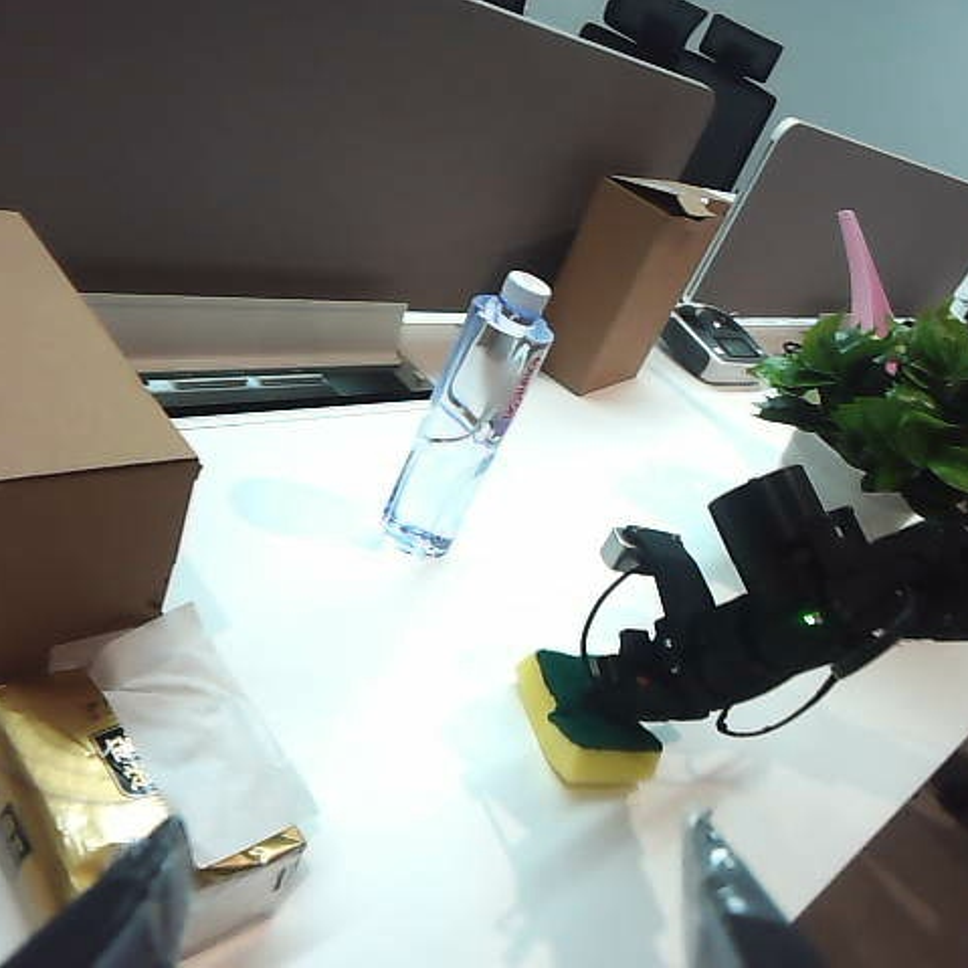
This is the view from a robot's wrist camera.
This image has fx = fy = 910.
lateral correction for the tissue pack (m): left: 0.187
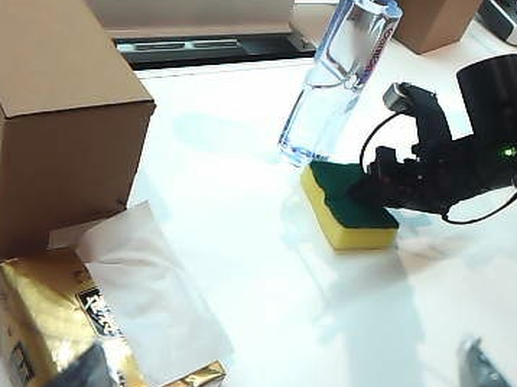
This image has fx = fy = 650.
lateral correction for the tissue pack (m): left: 0.178
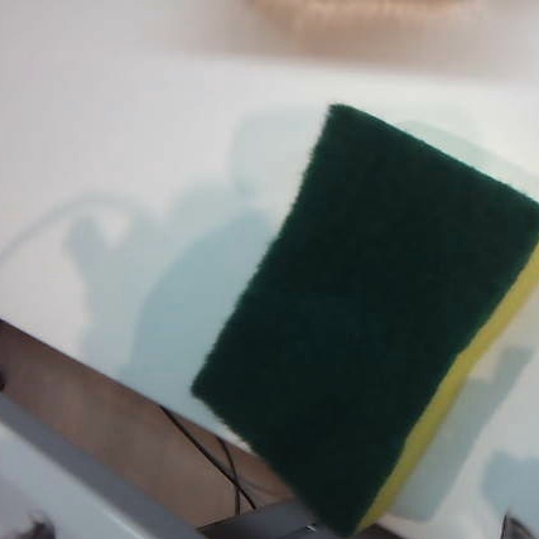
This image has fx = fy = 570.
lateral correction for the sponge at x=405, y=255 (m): right: 0.027
